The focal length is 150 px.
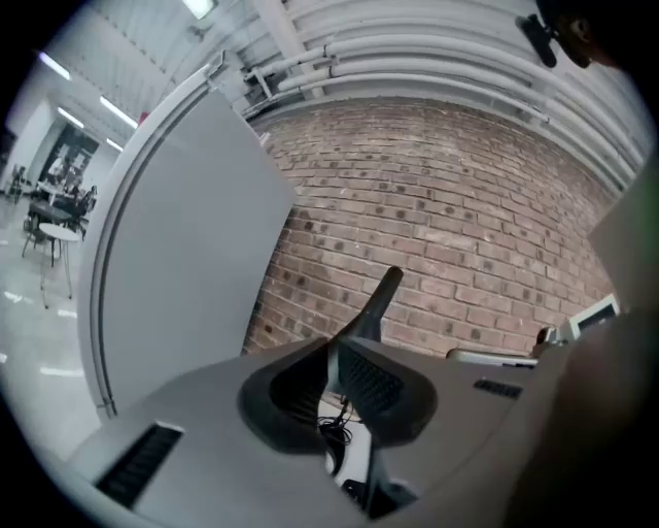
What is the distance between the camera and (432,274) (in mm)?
457

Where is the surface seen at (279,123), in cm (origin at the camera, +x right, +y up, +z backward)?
(-43.7, 121.1, -103.7)

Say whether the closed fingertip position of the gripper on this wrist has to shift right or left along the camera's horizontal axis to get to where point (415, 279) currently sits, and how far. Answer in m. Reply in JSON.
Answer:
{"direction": "right", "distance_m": 0.272}

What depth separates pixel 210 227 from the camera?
0.341 m

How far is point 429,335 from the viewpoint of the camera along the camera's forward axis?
1.360 feet

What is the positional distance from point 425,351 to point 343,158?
2.909 feet

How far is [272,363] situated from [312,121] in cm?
136.1

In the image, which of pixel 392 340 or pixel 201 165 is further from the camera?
pixel 392 340

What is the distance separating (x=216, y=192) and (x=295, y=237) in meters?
0.365

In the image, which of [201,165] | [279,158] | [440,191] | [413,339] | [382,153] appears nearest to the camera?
[201,165]

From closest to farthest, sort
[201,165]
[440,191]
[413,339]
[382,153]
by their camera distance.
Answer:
[201,165], [413,339], [440,191], [382,153]

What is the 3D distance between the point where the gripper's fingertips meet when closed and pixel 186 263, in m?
0.412

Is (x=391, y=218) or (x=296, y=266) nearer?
(x=391, y=218)

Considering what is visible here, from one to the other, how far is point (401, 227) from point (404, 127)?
2.094ft

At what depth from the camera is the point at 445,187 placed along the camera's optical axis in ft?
1.654

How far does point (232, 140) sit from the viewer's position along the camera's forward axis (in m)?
0.309

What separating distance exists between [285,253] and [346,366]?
1.985 ft

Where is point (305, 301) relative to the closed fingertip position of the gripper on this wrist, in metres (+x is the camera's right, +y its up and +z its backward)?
(-0.102, -0.090, -0.460)

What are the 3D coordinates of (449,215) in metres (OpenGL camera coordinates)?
(0.440, 0.179, -0.479)

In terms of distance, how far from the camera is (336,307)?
530 millimetres

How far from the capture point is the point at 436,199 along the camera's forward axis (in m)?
0.507

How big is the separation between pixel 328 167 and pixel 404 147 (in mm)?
382

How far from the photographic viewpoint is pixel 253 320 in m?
0.618

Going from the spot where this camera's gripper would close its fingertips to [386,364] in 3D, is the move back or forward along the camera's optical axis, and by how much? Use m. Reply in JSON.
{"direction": "back", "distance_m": 0.044}

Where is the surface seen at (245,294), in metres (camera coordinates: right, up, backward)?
(-0.299, -0.109, -0.504)

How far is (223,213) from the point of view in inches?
14.45

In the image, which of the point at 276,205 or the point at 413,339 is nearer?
the point at 413,339
